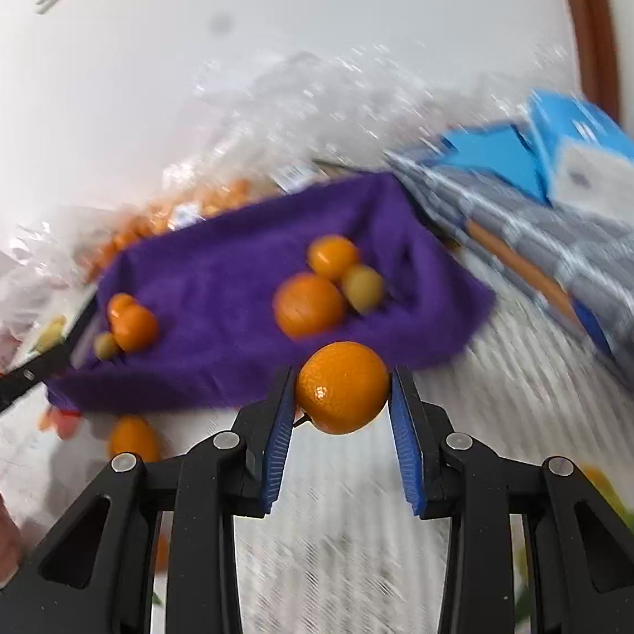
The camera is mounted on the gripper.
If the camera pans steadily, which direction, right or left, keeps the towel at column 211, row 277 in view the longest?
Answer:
left
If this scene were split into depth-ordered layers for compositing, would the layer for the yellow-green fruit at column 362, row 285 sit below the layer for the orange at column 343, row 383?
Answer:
yes
